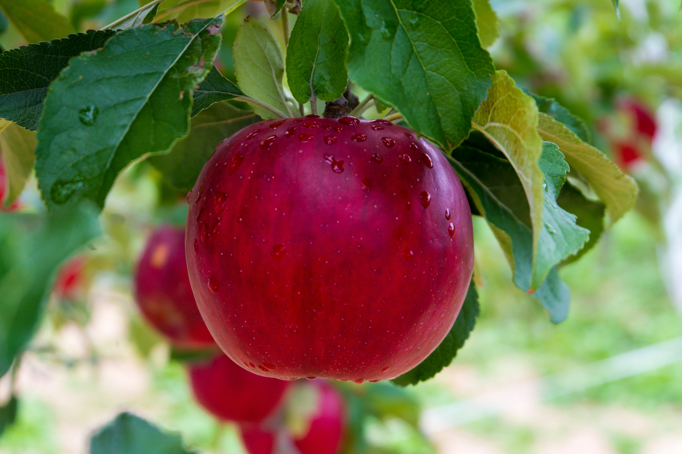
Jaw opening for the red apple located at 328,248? 8.3 centimetres
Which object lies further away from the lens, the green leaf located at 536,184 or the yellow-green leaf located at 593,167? The yellow-green leaf
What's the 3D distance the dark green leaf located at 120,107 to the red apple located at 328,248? 6.9 centimetres
